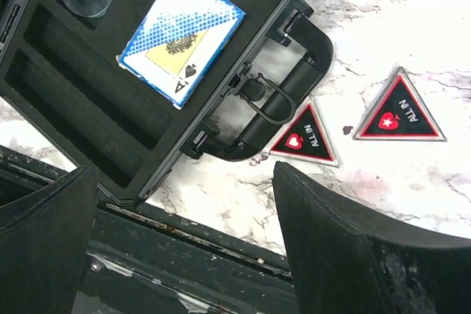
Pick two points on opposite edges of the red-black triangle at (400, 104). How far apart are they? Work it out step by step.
True size: about 6.0 cm
Opposite edges: (400, 67), (400, 139)
Size in pixels = 139 - 67 = 72 px
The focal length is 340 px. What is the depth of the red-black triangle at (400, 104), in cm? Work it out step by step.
Distance from the camera = focal length * true size / size in pixels = 340 * 6.0 / 72 = 28.3 cm
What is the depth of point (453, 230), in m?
0.289
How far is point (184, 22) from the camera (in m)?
0.265
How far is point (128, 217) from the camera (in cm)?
40.4
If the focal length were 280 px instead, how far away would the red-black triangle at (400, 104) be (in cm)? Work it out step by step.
Distance from the camera = focal length * true size / size in pixels = 280 * 6.0 / 72 = 23.3 cm
